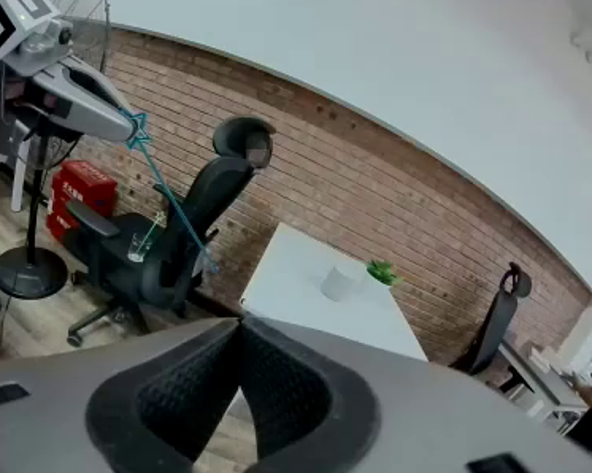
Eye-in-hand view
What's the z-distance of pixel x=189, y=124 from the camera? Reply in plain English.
By my estimate, pixel x=189, y=124 is 1.151 metres from the camera.

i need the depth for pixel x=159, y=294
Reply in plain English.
In camera coordinates, pixel x=159, y=294 has a depth of 0.790 metres.

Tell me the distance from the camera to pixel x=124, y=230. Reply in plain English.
In this image, the depth of pixel x=124, y=230 is roughly 1.002 metres.

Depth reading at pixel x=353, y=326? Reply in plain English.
In this image, the depth of pixel x=353, y=326 is roughly 0.715 metres.

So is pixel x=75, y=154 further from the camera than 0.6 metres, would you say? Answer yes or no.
Yes.

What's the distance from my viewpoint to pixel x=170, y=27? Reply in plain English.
Looking through the camera, pixel x=170, y=27 is about 0.879 metres away.

